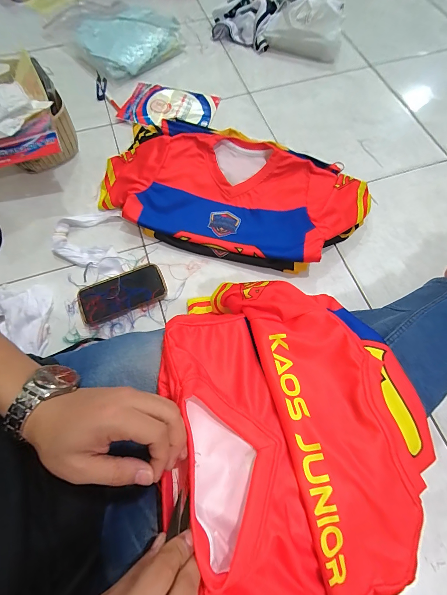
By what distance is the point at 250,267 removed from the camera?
580 millimetres

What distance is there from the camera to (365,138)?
67.3 centimetres

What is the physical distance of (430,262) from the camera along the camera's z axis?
0.573 metres

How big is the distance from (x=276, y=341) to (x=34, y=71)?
743 millimetres

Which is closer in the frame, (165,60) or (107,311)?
(107,311)

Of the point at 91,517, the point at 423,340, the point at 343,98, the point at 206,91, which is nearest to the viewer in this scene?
the point at 91,517

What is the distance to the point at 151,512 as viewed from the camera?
0.944ft

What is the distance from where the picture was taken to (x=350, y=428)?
0.958 ft

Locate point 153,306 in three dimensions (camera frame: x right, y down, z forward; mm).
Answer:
(-140, 19, 555)

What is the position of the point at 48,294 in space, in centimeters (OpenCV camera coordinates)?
(-35.1, -0.7, 55.4)

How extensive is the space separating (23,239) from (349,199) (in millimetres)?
700

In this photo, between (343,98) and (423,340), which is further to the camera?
(343,98)

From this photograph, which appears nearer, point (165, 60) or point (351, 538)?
point (351, 538)

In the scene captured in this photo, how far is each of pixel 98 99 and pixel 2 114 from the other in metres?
0.269

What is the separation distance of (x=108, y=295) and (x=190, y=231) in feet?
0.696

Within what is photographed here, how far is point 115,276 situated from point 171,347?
0.968ft

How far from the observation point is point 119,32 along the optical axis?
0.738 meters

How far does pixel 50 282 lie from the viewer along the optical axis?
22.23 inches

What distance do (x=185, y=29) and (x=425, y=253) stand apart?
0.884 meters

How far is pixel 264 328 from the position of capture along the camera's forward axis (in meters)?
0.372

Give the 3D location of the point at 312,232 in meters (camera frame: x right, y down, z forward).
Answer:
(0.169, -0.124, 0.529)

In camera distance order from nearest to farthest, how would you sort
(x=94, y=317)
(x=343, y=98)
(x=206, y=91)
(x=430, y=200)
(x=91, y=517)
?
(x=91, y=517)
(x=94, y=317)
(x=430, y=200)
(x=343, y=98)
(x=206, y=91)

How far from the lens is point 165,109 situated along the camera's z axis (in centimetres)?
73.3
